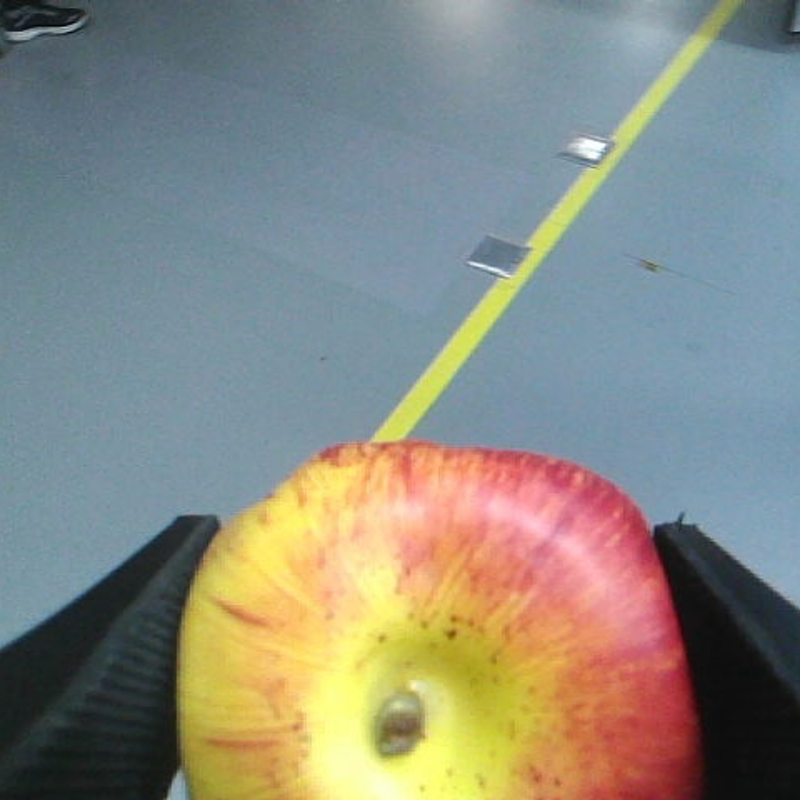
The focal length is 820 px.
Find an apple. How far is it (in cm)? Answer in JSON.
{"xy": [434, 620], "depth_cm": 9.8}
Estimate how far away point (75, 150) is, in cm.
227.4
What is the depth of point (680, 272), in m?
1.762
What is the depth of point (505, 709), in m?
0.097
